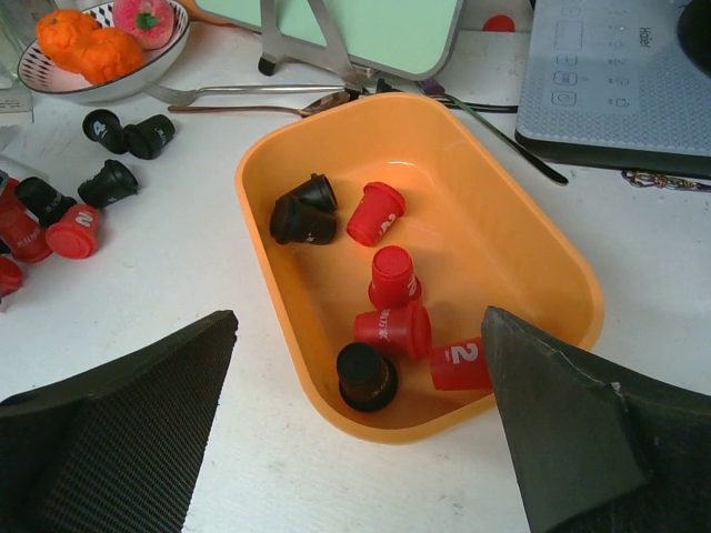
Q: how far is the cup near [381, 205] away from the gripper tips
Answer in a sentence.
A: Measured from the fingertips, the cup near [381, 205] is 18.4 cm away.
